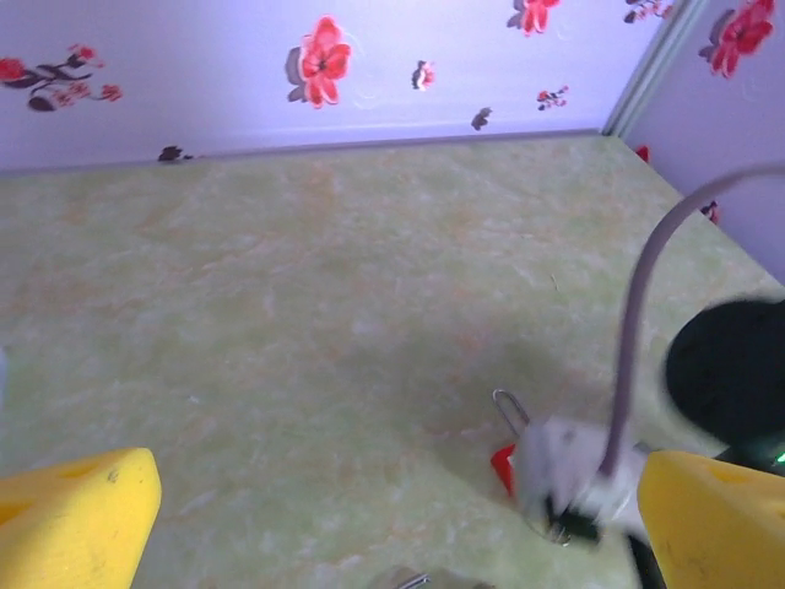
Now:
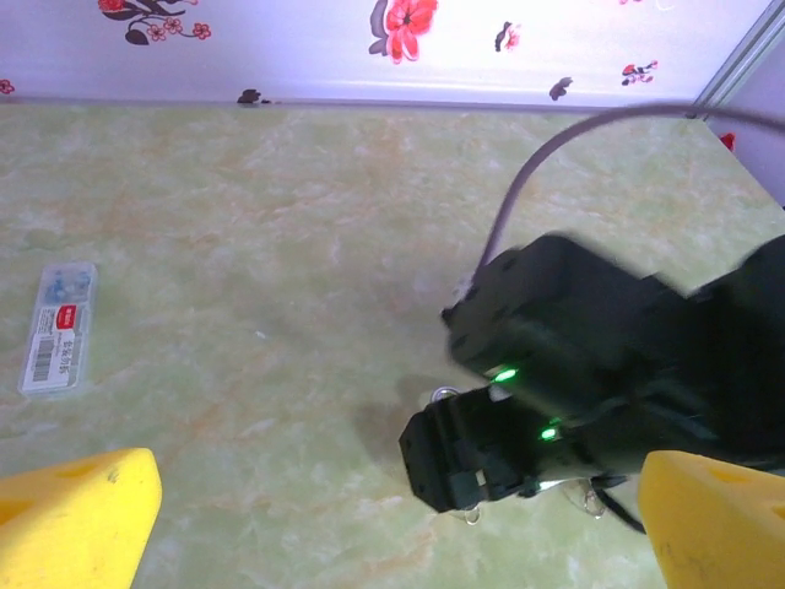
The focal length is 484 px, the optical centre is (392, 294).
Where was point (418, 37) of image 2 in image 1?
[336, 81]
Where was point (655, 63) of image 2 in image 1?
[566, 87]
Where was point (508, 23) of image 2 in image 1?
[422, 62]
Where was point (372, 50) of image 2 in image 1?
[291, 98]
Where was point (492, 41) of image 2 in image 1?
[409, 79]
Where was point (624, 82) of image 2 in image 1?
[541, 108]
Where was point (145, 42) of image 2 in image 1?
[50, 108]
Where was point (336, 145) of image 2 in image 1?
[264, 194]
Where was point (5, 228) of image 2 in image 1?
out of view
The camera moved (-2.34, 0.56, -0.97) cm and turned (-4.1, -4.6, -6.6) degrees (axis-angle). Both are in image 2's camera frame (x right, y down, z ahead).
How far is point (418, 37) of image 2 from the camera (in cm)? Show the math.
Same point in image 1: (336, 81)
Lens distortion: small
Corrected for the turn = (336, 81) rotated by (4.1, 4.6, 6.6) degrees = (401, 36)
Shift in x = 401 - 418 = -17 px
Pixels from centre = 401 - 392 = 9 px
Depth = (focal length × move right - pixels from centre × move ahead) / shift = (484 × (-2.34) - 9 × (-0.97)) / (-17) = (-1132.56 - (-8.73)) / (-17) = -1123.83 / (-17) = 66.1 cm
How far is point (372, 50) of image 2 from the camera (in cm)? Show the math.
Same point in image 1: (291, 98)
Lens distortion: small
Corrected for the turn = (291, 98) rotated by (4.1, 4.6, 6.6) degrees = (354, 51)
Shift in x = 354 - 372 = -18 px
Pixels from centre = 354 - 392 = -38 px
Depth = (focal length × move right - pixels from centre × move ahead) / shift = (484 × (-2.34) - (-38) × (-0.97)) / (-18) = (-1132.56 - 36.86) / (-18) = -1169.42 / (-18) = 65.0 cm
